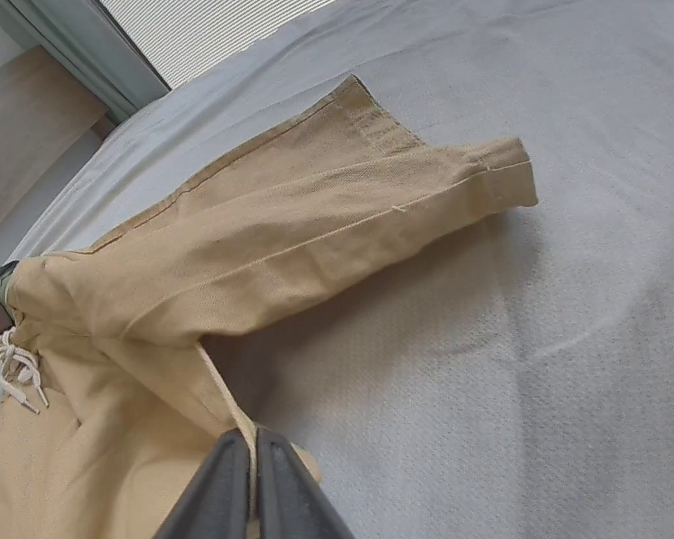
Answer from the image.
Let me know the depth of the spot at (37,469). Measure in cm. Format: JSON
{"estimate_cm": 14.8}

Say the depth of the spot at (437,360). Measure in cm. Format: JSON
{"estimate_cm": 12.4}

depth check: the spot at (301,378) beyond the spot at (161,146)? Format: JSON
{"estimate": false}

From the viewpoint of this shot, is the spot at (429,231) under 19 cm away? Format: JSON
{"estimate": true}

how far the spot at (37,469) from the spot at (429,231)
Measure in cm. Format: JSON
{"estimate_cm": 27.4}

Say which is nearer to the lens: the spot at (104,10) or the spot at (512,47). Format: JSON
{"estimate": "spot at (512,47)"}

